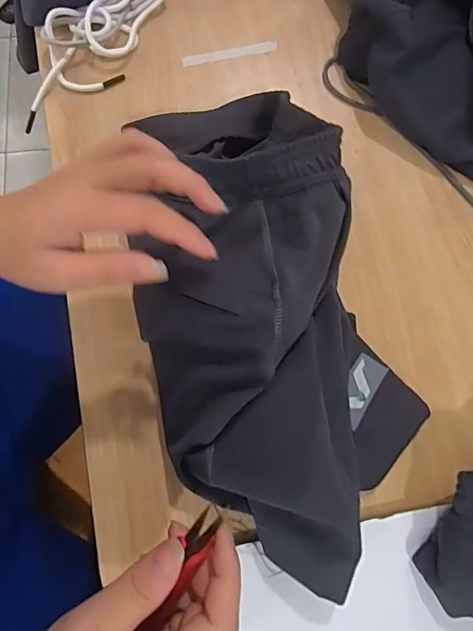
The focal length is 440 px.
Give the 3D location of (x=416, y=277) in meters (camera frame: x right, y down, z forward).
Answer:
(0.154, -0.036, 0.393)

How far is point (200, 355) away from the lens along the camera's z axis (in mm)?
313

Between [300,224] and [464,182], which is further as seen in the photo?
[464,182]

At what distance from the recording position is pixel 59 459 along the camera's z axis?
0.51 meters

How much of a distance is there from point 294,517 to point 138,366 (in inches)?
6.21

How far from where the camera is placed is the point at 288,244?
29.8 cm

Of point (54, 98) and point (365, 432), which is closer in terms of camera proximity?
point (365, 432)

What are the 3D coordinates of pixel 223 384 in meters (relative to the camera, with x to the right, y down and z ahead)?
(-0.010, 0.045, 0.320)

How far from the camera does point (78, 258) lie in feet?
0.77

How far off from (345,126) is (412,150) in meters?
0.07

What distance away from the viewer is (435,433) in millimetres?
375

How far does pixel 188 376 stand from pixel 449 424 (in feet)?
0.69

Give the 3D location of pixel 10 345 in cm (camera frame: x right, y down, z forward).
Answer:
(-20.7, 2.6, 40.0)

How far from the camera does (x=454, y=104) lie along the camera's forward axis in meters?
0.39

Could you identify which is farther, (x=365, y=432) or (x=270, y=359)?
(x=365, y=432)

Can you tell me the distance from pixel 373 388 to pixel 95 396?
0.716 ft

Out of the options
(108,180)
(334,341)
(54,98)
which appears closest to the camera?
(108,180)

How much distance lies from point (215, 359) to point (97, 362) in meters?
0.12

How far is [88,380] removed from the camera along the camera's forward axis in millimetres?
369

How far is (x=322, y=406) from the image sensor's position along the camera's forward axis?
307 mm

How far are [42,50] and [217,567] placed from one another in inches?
18.61

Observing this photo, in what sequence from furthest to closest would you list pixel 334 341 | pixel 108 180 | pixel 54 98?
1. pixel 54 98
2. pixel 334 341
3. pixel 108 180

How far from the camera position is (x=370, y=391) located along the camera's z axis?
359mm
